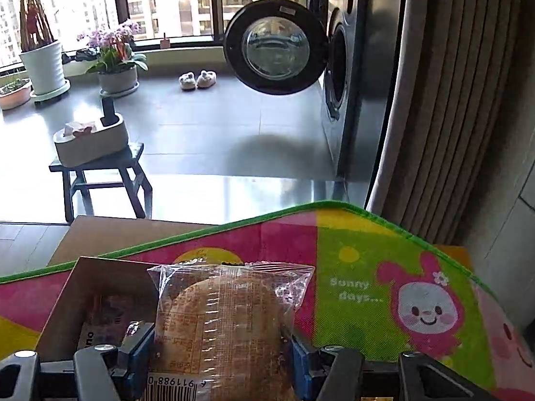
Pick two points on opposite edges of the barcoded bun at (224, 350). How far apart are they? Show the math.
Physical size ≈ 4.3 cm
Edge pixels: (158, 348), (280, 352)
Size in the image = √((280 − 158)² + (352 − 348)²) = 122 px
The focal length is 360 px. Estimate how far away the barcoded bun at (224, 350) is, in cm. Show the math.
Depth = focal length × physical size ÷ size in the image = 360 × 4.3 ÷ 122 = 12.7 cm
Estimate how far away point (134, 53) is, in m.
2.231
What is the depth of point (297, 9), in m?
1.332
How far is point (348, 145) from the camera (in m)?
1.234
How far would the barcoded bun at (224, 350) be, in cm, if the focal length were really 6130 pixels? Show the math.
Depth = focal length × physical size ÷ size in the image = 6130 × 4.3 ÷ 122 = 216.1 cm
